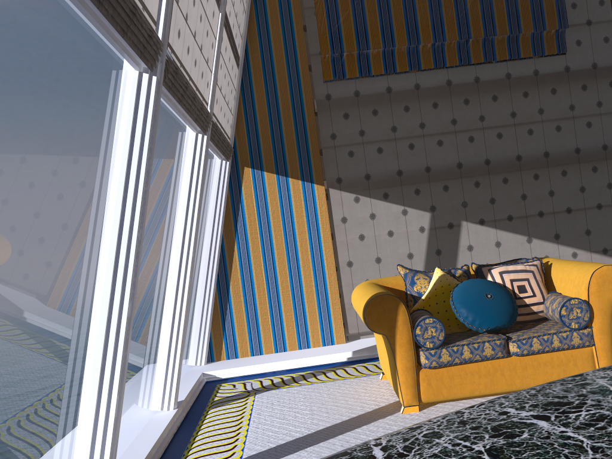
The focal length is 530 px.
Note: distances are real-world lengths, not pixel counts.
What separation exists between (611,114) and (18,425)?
2276cm

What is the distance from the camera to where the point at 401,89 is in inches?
225

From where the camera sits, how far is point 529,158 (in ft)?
18.9

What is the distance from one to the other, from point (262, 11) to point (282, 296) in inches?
119

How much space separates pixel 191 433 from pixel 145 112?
7.67ft

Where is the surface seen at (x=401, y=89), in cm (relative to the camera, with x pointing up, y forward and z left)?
(156, 571, -90)

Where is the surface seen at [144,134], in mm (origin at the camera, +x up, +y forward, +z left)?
(490, 2571, 837)

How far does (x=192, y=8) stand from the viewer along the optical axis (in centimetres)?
320

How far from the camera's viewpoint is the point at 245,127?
560 centimetres

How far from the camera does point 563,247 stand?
5789 millimetres

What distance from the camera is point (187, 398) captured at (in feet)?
14.6

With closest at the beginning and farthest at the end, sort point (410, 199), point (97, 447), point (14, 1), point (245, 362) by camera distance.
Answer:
point (97, 447)
point (245, 362)
point (410, 199)
point (14, 1)

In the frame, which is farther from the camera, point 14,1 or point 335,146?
point 14,1

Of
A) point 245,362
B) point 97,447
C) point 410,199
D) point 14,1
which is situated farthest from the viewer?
point 14,1

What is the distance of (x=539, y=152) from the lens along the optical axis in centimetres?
578

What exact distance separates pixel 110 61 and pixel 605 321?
2463 cm

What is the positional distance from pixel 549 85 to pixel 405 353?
3.83 m

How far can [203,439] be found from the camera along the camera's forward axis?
358cm

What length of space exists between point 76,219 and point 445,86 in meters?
20.6

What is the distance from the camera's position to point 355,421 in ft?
11.7

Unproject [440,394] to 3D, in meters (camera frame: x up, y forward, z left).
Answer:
(-1.07, 3.58, -0.83)

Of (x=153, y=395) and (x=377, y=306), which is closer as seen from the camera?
(x=377, y=306)

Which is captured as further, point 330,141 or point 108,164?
point 108,164
